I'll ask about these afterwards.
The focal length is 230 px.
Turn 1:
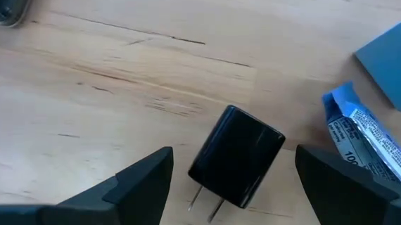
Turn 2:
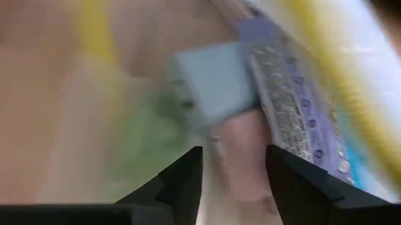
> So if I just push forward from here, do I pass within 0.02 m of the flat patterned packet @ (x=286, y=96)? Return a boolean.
false
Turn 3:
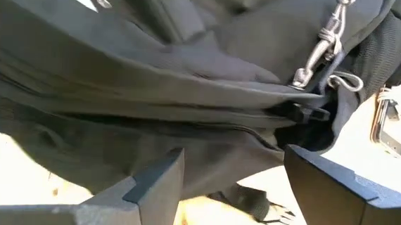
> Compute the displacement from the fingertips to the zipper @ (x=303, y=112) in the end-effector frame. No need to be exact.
0.05 m right, 0.00 m up, 0.06 m forward
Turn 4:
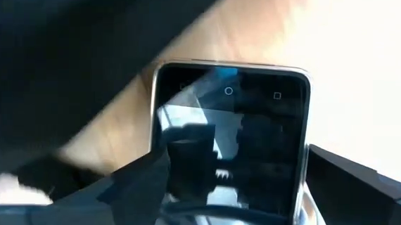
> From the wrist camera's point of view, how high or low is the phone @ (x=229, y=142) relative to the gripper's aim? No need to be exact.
0.01 m up
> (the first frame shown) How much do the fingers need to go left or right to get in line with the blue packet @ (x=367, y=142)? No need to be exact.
0.06 m right
